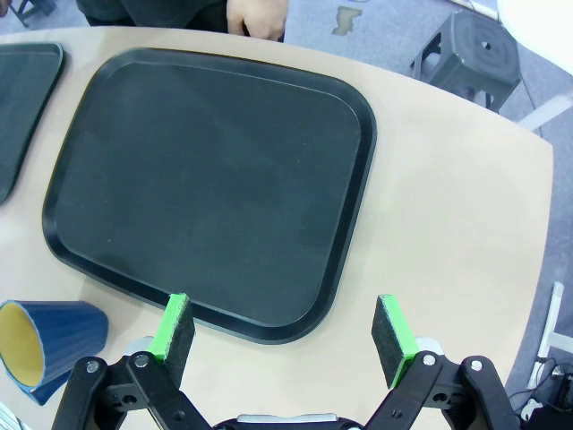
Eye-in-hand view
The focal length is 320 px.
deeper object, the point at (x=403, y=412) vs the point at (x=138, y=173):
point at (x=138, y=173)
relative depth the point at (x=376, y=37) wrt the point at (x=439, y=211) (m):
0.965
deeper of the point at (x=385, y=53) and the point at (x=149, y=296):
point at (x=385, y=53)
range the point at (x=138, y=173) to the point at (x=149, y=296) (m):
0.130
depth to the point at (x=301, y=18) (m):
1.288
